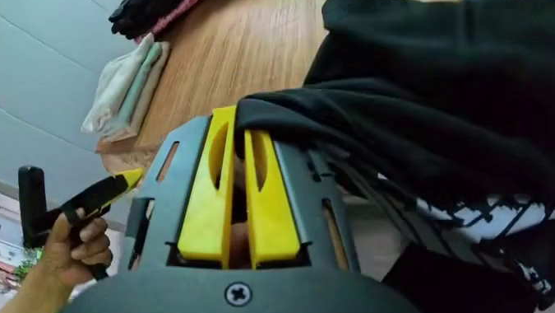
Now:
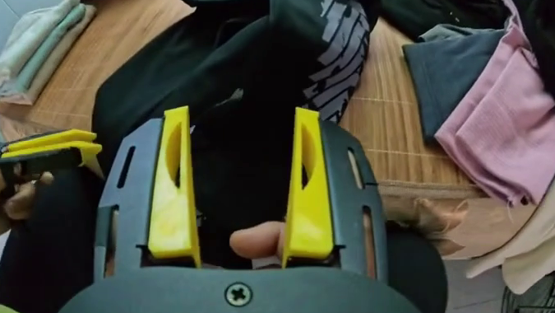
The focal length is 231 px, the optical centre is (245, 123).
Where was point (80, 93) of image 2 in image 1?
[183, 111]
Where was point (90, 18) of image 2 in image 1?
[168, 52]
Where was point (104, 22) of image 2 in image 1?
[183, 51]
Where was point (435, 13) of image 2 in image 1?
out of view
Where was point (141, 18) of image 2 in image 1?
[216, 36]
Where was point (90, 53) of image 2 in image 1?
[180, 78]
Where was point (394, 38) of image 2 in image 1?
out of view
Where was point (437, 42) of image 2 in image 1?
out of view
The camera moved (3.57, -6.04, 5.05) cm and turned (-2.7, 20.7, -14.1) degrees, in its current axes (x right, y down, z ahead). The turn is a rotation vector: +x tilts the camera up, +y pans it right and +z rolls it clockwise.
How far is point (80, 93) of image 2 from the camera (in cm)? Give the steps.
Same point in image 1: (183, 111)
Lens distortion: too large to triangulate
Estimated depth ≈ 47.4 cm
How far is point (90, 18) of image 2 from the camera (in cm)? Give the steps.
Same point in image 1: (168, 52)
Lens distortion: too large to triangulate
Estimated depth ≈ 71.9 cm
